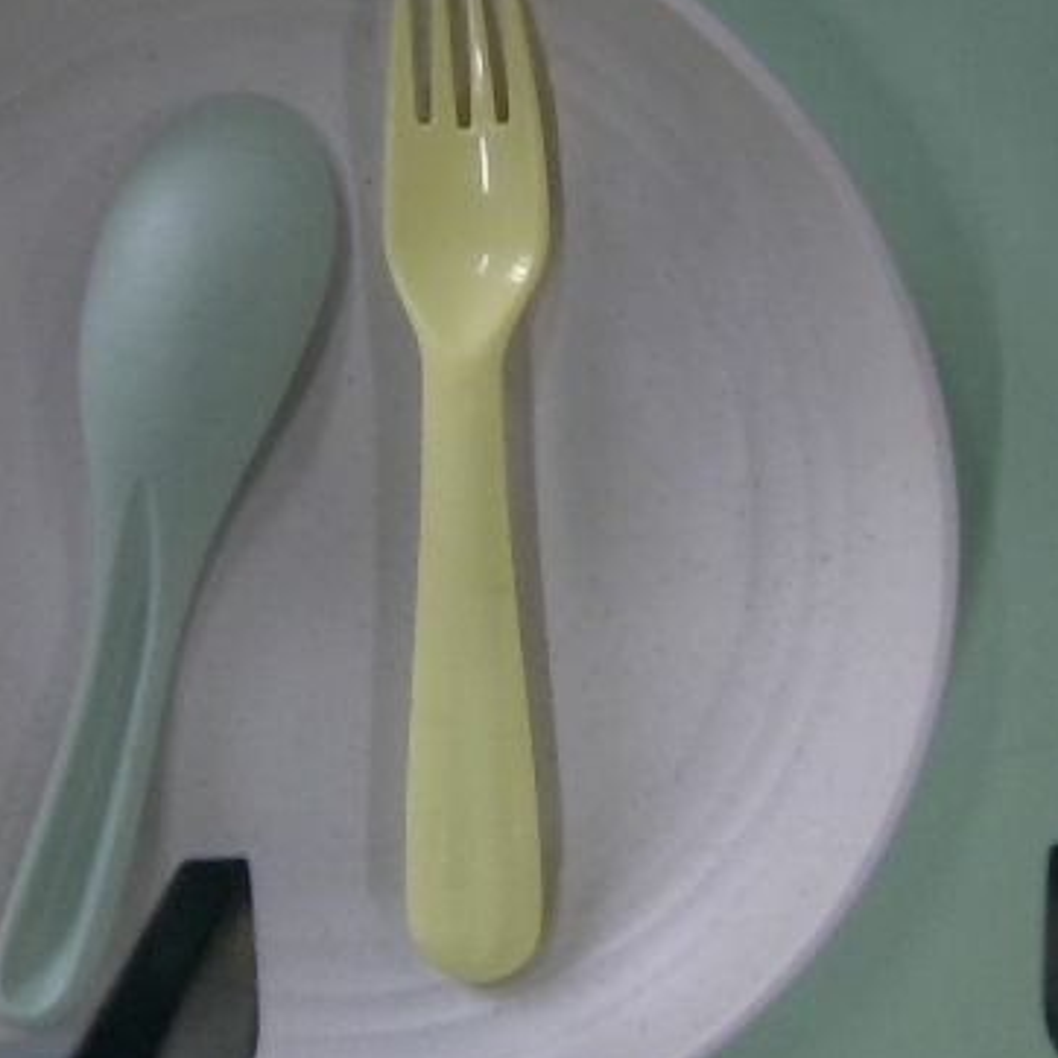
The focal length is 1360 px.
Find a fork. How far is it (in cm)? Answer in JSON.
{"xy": [474, 571], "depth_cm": 21.3}
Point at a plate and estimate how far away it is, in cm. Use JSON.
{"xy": [770, 571], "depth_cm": 21.8}
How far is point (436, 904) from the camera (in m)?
0.221
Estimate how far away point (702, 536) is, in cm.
21.9
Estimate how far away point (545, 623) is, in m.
0.223
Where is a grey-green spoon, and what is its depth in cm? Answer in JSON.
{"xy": [170, 483], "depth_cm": 21.3}
